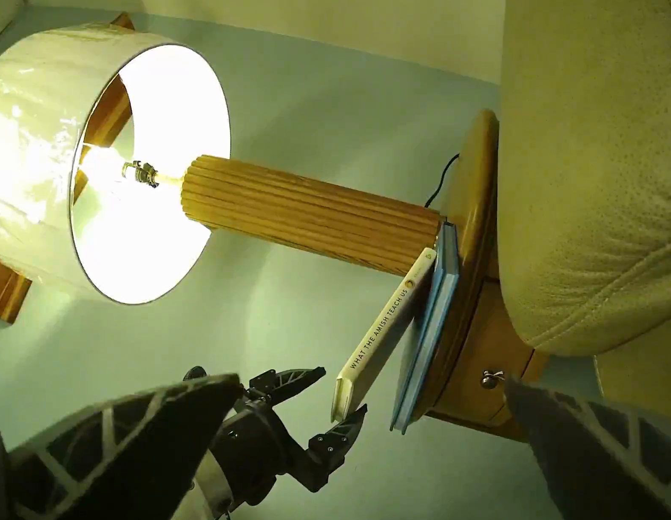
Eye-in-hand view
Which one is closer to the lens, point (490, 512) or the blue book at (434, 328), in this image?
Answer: The blue book at (434, 328)
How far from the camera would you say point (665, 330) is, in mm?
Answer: 153 millimetres
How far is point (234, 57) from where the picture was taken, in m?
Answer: 1.355 metres
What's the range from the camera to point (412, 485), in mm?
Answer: 822 millimetres
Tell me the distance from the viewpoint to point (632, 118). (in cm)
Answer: 12.5 centimetres
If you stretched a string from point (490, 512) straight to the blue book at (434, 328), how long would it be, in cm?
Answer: 64.9 centimetres
